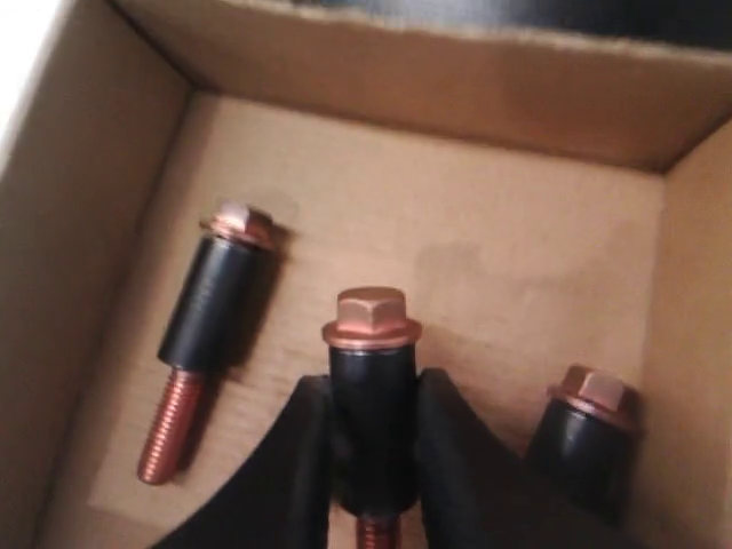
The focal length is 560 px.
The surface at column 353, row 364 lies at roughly 10.5 centimeters from the camera.
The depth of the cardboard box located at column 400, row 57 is 12.4 centimeters.
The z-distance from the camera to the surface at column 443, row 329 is 14.2 centimeters.
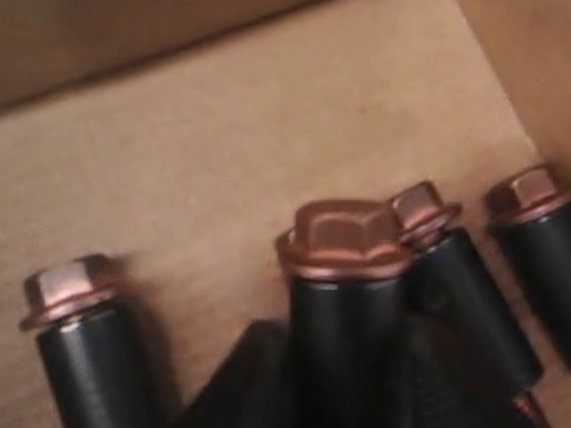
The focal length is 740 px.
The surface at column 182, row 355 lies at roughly 15.2 centimeters from the camera.
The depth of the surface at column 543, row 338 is 15.9 centimeters.
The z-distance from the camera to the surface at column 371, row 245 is 10.6 centimeters.
